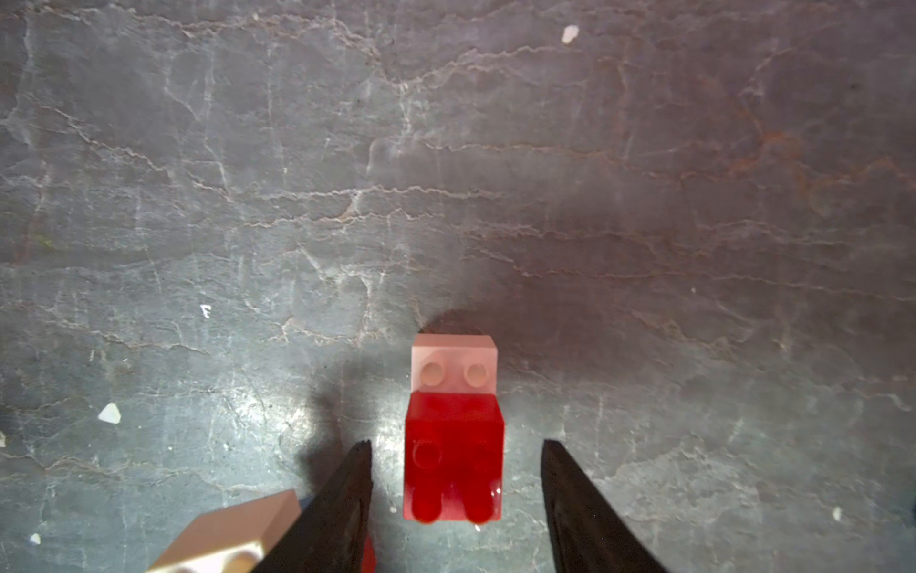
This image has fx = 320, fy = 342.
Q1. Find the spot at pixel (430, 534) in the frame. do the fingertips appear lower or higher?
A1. Higher.

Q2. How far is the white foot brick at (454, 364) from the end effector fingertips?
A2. 0.032 m.

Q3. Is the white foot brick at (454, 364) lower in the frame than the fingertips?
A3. No.

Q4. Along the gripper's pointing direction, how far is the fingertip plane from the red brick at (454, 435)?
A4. 0.007 m.

